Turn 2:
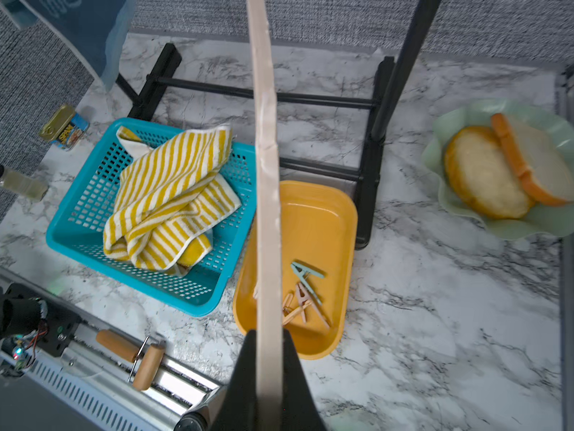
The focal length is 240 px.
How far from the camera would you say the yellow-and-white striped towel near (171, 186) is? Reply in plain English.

It's about 38.0 centimetres away.

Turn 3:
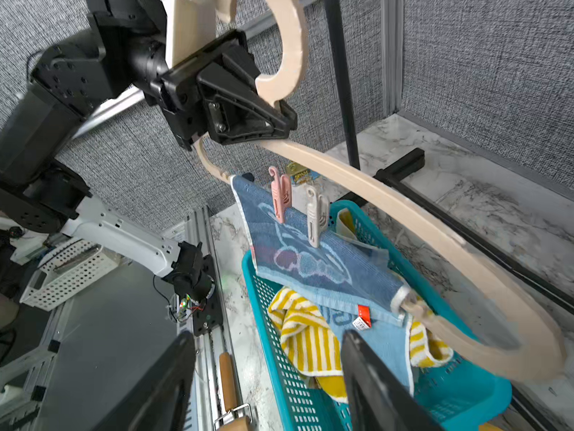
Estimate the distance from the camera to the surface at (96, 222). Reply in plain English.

39.1 centimetres or so.

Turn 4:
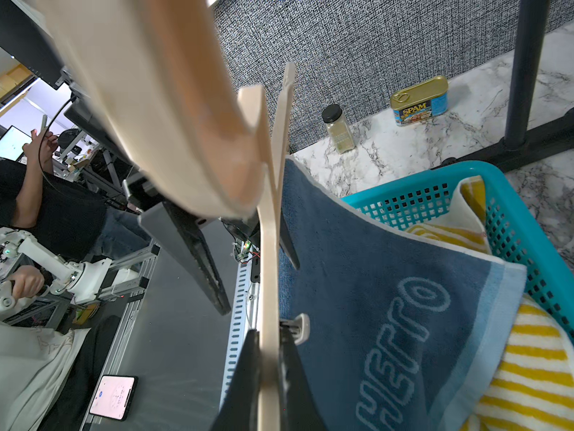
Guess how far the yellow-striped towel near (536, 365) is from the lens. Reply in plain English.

Close to 22.5 centimetres.

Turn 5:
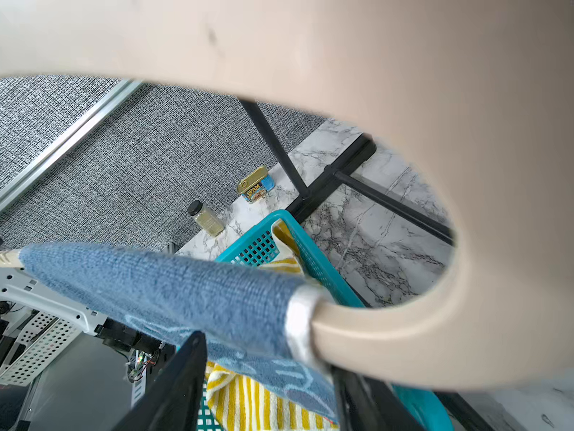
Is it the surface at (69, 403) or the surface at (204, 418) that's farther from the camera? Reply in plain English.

Probably the surface at (69, 403).

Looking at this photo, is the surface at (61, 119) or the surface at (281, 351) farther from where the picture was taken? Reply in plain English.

My answer is the surface at (61, 119).

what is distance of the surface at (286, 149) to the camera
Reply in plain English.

I'd say 82.1 centimetres.

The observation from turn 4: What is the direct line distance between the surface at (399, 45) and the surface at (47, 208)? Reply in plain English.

Roughly 151.1 centimetres in a straight line.

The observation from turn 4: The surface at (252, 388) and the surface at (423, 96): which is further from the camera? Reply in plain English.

It's the surface at (423, 96).

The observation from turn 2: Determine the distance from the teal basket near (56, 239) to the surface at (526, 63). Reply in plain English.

93.6 centimetres

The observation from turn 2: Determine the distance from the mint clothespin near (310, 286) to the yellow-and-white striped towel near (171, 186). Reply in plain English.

Just about 27.9 centimetres.

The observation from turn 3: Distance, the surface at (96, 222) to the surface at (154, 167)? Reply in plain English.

About 34.7 centimetres, straight-line.

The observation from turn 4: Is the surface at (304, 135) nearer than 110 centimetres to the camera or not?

yes

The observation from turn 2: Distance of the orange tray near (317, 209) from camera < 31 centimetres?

no

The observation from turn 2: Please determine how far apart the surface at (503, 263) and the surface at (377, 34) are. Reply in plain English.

I get 47.2 centimetres.

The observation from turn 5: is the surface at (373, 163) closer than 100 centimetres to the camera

yes

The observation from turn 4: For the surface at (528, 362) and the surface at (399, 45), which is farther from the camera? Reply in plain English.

It's the surface at (399, 45).

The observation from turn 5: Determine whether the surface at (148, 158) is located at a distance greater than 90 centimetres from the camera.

no

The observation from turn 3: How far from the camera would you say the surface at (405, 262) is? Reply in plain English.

Depth: 40.5 centimetres.

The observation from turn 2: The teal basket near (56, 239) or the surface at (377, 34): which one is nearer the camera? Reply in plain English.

the teal basket near (56, 239)

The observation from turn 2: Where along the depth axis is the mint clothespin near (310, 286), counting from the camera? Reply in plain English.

I'd say 41.7 centimetres.

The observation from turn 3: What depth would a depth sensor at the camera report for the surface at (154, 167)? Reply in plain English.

69.7 centimetres or so.

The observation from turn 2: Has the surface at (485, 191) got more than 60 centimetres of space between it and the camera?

no

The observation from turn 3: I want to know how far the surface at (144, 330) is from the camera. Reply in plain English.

The surface at (144, 330) sits about 59.6 centimetres away.

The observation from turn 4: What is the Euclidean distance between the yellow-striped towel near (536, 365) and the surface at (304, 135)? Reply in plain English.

About 63.9 centimetres, straight-line.

